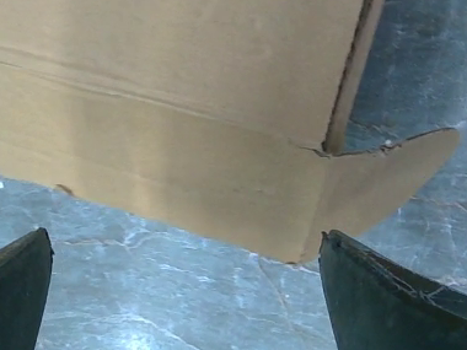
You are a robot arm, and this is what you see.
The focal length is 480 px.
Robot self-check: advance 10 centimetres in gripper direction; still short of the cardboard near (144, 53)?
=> no
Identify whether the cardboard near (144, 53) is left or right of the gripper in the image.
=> left
